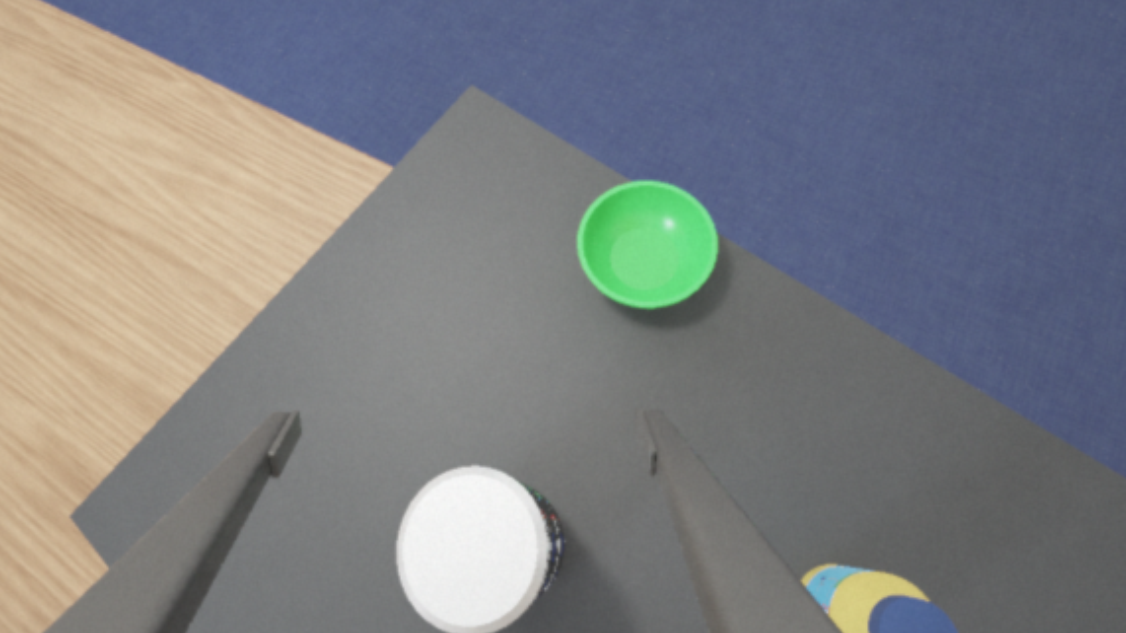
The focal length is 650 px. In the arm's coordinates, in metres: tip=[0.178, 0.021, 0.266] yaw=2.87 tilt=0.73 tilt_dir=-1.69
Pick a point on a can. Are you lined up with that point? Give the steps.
Can: pixel (478, 551)
Going straight down, the gripper lands at: (555, 486)
Error right in the picture: about -0.024 m
Error up in the picture: about -0.032 m
Picture right, in the arm's axes = (cos(yaw), sin(yaw)) = (cos(2.87), sin(2.87)) = (-0.963, 0.268)
Picture up, in the arm's axes = (-sin(yaw), cos(yaw)) = (-0.268, -0.963)
Move = error right * picture right + error up * picture up = -0.024 * (-0.963, 0.268) + (-0.032) * (-0.268, -0.963) = (0.032, 0.024) m
Goal = tip + move = (0.178, 0.021) + (0.032, 0.024) = (0.210, 0.045) m
Length of the move = sqrt(0.032^2 + 0.024^2) = 0.040 m
Lined up (within 0.02 m)? 0.040 >= 0.02, so no
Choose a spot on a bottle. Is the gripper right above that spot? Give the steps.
Bottle: pixel (888, 624)
Going straight down, the gripper lands at: (555, 486)
Error right in the picture: about 0.141 m
Error up in the picture: about -0.060 m
Picture right, in the arm's axes = (cos(yaw), sin(yaw)) = (cos(2.87), sin(2.87)) = (-0.963, 0.268)
Picture up, in the arm's axes = (-sin(yaw), cos(yaw)) = (-0.268, -0.963)
Move = error right * picture right + error up * picture up = 0.141 * (-0.963, 0.268) + (-0.060) * (-0.268, -0.963) = (-0.120, 0.096) m
Goal = tip + move = (0.178, 0.021) + (-0.120, 0.096) = (0.058, 0.117) m
Length of the move = sqrt((-0.120)^2 + 0.096^2) = 0.154 m
Lined up (within 0.02 m)? 0.154 >= 0.02, so no
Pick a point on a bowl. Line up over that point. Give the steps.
Bowl: pixel (647, 245)
Going straight down, the gripper lands at: (555, 486)
Error right in the picture: about 0.070 m
Error up in the picture: about 0.154 m
Picture right, in the arm's axes = (cos(yaw), sin(yaw)) = (cos(2.87), sin(2.87)) = (-0.963, 0.268)
Picture up, in the arm's axes = (-sin(yaw), cos(yaw)) = (-0.268, -0.963)
Move = error right * picture right + error up * picture up = 0.070 * (-0.963, 0.268) + 0.154 * (-0.268, -0.963) = (-0.109, -0.130) m
Goal = tip + move = (0.178, 0.021) + (-0.109, -0.130) = (0.069, -0.109) m
Length of the move = sqrt((-0.109)^2 + (-0.130)^2) = 0.170 m
Lined up already (within 0.02 m)? 0.170 >= 0.02, so no
